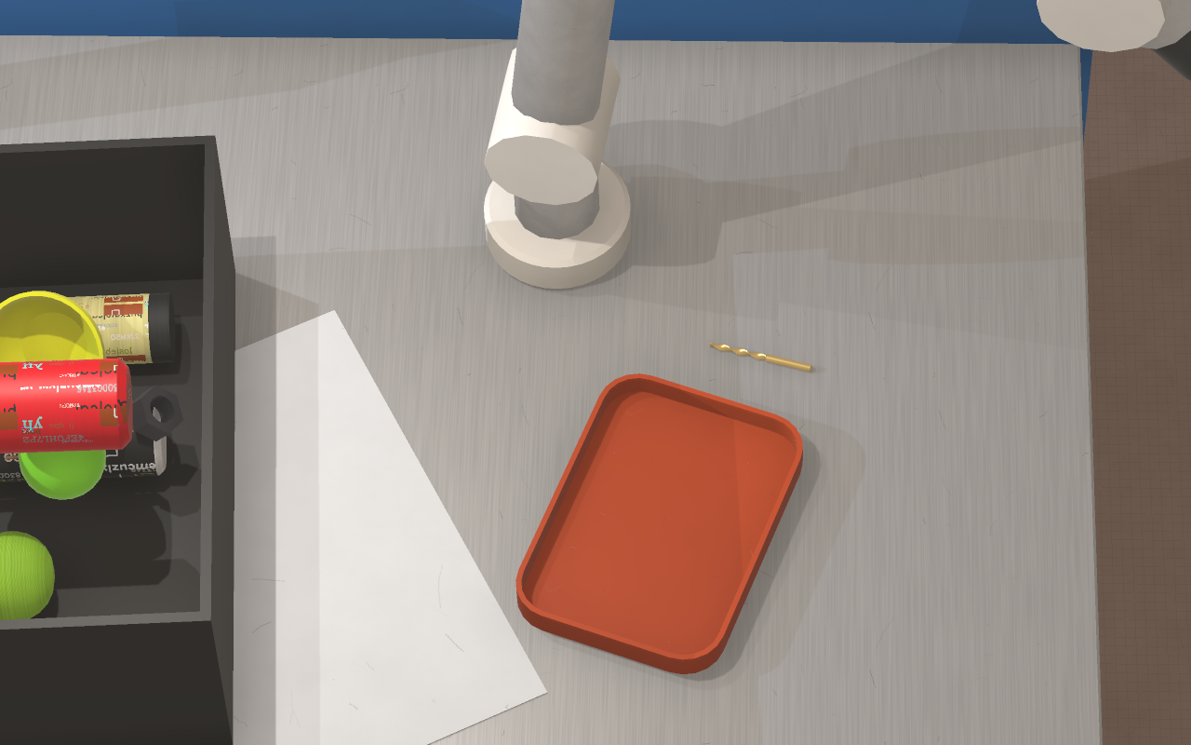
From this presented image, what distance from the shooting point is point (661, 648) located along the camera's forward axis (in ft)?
11.268

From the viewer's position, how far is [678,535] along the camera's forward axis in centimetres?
348.5

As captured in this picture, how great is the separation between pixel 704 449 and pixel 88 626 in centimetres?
50.5

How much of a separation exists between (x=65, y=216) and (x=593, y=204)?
0.383m

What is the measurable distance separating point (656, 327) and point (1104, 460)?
76.9cm

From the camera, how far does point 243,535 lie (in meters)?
3.497

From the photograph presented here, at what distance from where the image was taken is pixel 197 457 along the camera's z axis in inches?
138.99

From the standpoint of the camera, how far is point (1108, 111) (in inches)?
174.98

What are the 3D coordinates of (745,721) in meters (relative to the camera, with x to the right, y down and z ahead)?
(0.104, 0.242, 3.404)

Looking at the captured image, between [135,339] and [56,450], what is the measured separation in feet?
0.614

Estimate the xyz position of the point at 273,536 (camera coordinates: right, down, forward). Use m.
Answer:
(-0.230, 0.117, 3.495)

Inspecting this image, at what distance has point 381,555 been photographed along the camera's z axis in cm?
348.5

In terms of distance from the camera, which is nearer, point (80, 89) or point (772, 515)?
point (772, 515)

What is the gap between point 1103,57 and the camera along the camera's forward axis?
447.8cm

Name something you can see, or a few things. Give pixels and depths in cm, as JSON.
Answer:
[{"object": "tray", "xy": [660, 523], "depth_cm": 349.1}]

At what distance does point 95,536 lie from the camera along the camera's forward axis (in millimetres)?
3495

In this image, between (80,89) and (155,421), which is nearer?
(155,421)
